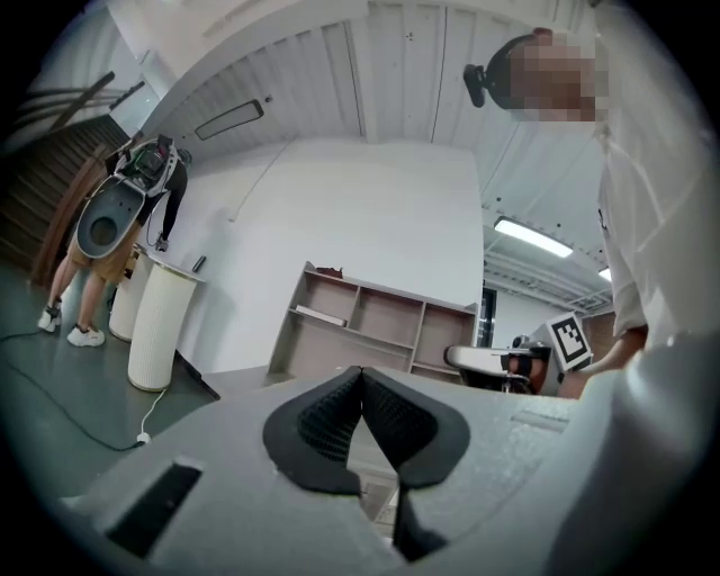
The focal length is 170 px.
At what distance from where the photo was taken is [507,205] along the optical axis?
1.61 metres

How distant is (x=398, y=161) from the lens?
1.26 metres

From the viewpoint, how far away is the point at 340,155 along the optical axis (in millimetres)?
1383

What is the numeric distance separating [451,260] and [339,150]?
1.50m

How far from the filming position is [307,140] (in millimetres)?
1595

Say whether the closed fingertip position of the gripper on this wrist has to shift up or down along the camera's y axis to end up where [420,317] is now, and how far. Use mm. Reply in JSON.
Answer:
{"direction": "down", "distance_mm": 95}

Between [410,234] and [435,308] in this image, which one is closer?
[435,308]

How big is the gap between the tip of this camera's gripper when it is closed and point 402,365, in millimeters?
777

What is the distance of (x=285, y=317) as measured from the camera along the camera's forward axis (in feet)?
2.59

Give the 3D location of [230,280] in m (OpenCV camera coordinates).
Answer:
(-0.968, -0.031, 1.081)

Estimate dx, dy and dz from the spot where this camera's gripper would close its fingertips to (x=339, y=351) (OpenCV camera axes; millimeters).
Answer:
(-118, 293, 730)

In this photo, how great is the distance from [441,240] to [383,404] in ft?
3.51

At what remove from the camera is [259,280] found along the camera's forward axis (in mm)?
1044

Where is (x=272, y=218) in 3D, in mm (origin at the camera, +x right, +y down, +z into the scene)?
(-694, -524, 1209)

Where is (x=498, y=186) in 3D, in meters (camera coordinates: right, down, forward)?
(1.582, -1.130, 1.454)

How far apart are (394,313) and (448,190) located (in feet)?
3.33

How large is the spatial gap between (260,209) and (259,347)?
44.06 inches

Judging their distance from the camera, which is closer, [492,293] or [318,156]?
[318,156]

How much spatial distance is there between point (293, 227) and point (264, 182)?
0.80 meters

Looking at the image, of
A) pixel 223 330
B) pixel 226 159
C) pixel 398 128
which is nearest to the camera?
pixel 223 330

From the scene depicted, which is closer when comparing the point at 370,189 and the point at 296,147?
the point at 370,189

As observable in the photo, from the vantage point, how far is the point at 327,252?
104.0 centimetres

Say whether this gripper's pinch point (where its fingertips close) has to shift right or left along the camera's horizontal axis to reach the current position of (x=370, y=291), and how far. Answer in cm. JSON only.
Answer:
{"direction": "right", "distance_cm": 4.4}

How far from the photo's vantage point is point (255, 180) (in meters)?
1.45

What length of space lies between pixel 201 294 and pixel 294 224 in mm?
962

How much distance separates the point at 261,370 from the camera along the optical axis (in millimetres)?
710

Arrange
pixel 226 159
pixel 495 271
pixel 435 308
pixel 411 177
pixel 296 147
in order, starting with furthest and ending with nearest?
1. pixel 495 271
2. pixel 226 159
3. pixel 296 147
4. pixel 411 177
5. pixel 435 308
